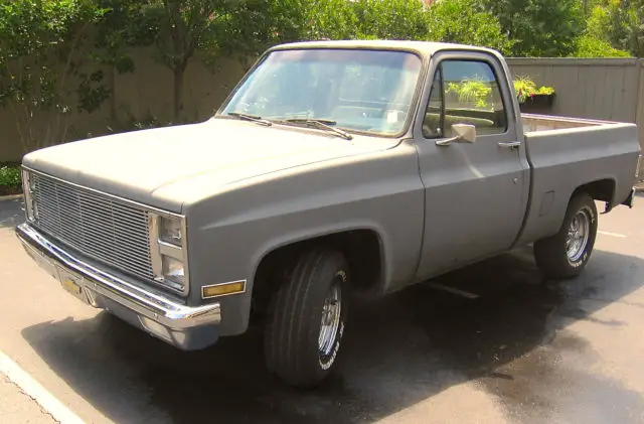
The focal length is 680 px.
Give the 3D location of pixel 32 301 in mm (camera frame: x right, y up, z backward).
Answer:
(-2221, -687, -5250)

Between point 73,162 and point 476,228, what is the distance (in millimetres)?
2663

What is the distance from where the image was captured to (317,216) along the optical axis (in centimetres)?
372

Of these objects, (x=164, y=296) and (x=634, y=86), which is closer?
(x=164, y=296)

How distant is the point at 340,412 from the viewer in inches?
148

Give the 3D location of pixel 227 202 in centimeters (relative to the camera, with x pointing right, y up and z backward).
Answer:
(-46, 4, -332)

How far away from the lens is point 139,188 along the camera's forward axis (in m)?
3.45

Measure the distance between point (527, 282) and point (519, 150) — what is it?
155cm

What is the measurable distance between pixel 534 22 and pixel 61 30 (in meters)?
14.5

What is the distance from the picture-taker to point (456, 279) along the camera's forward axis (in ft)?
20.4

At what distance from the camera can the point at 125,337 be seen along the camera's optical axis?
15.2ft

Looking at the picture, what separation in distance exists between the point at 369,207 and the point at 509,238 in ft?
5.44

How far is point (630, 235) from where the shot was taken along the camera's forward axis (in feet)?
26.0

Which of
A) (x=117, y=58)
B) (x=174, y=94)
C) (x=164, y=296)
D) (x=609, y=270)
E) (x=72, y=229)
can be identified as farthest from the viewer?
(x=174, y=94)

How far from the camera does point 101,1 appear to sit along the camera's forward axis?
9719 millimetres

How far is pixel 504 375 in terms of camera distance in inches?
169

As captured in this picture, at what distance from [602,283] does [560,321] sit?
1.21 m

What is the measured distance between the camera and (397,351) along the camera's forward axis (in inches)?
182

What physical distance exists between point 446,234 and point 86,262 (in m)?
2.26

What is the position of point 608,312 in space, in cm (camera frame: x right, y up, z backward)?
(228, -80, -546)

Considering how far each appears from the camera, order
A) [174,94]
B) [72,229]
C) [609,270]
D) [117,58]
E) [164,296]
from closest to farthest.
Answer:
1. [164,296]
2. [72,229]
3. [609,270]
4. [117,58]
5. [174,94]

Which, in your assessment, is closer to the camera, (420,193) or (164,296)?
(164,296)

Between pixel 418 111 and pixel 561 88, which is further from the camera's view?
pixel 561 88
